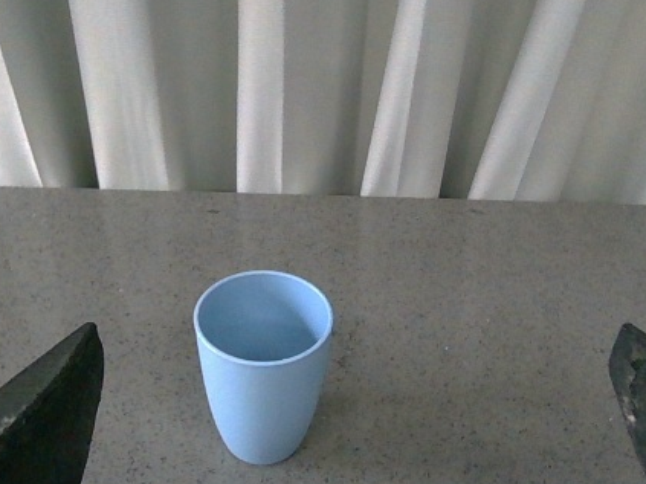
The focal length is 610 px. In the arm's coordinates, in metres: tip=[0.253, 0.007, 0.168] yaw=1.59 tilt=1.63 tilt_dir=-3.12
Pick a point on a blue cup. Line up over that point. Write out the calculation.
Blue cup: at (261, 367)
Going straight down, the gripper lands: below the picture
Error right in the picture ≈ -0.021 m
Error up in the picture ≈ 0.162 m
Picture right, in the arm's axes = (cos(yaw), sin(yaw)) = (cos(1.59), sin(1.59)) = (-0.019, 1.000)
Picture up, in the arm's axes = (-sin(yaw), cos(yaw)) = (-1.000, -0.019)
Move = error right · picture right + error up · picture up = -0.021 · (-0.019, 1.000) + 0.162 · (-1.000, -0.019) = (-0.162, -0.024) m
Goal = tip + move = (0.253, 0.007) + (-0.162, -0.024) = (0.091, -0.017) m
Distance to move = √((-0.162)² + (-0.024)²) = 0.164 m
Already lined up (within 0.02 m)? 0.164 ≥ 0.02, so no
